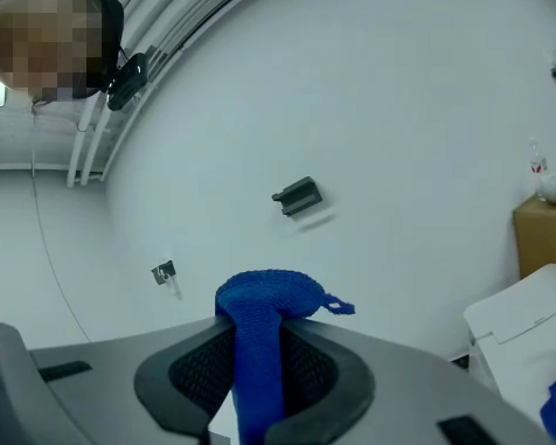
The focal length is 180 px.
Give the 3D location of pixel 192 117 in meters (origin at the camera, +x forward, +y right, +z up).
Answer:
(0.986, -0.551, 0.703)

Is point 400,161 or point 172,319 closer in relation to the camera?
point 400,161

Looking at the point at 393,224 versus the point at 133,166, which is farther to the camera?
the point at 133,166

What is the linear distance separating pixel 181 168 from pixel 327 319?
48.37 inches

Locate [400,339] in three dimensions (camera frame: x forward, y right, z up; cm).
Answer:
(61.4, 54.8, -50.2)

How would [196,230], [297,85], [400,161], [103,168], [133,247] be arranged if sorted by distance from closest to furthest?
[400,161], [297,85], [196,230], [133,247], [103,168]

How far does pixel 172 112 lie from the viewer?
1.07 m

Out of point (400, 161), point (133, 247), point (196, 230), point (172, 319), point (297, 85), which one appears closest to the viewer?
point (400, 161)

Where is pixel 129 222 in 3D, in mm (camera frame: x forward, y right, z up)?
(1432, -1507, 10)

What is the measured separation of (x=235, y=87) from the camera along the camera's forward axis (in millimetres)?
843

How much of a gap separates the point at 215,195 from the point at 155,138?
85.7cm

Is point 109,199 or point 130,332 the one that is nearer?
point 130,332

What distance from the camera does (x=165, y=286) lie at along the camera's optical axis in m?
1.24

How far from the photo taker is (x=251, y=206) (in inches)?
33.70

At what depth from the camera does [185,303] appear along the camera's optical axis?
115.0 cm

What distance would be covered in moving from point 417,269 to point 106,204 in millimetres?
2962

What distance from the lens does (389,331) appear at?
63.3cm

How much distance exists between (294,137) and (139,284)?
1.98m

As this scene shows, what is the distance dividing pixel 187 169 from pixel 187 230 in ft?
1.31

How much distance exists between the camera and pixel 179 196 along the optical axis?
42.21 inches

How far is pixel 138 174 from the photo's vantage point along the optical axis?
129.4 cm

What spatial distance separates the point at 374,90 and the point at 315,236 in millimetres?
663

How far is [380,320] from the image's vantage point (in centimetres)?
65.0
